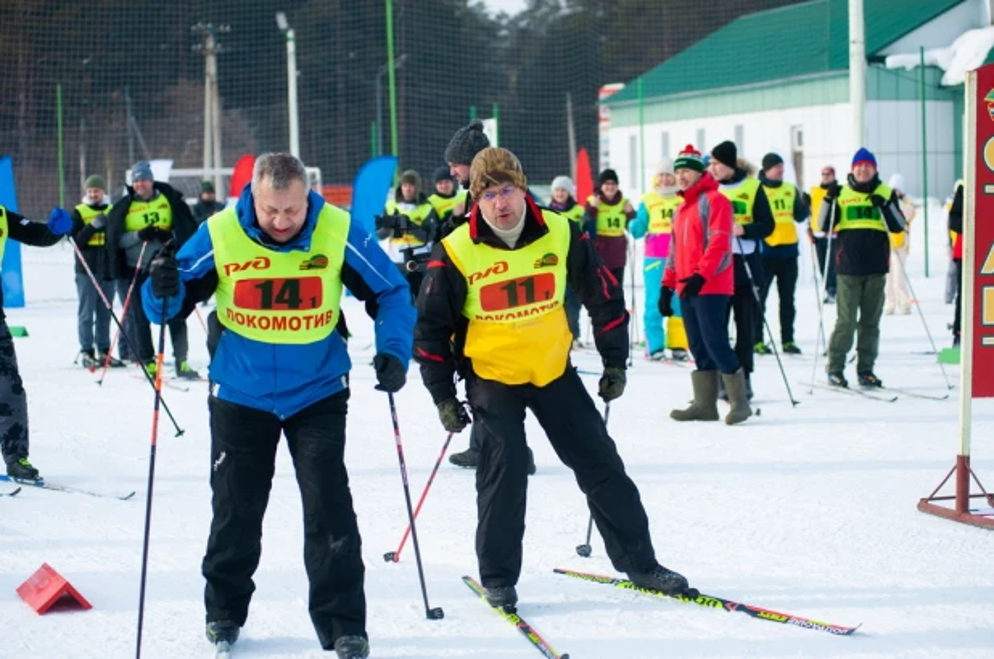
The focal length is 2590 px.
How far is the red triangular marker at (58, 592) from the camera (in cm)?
877.1
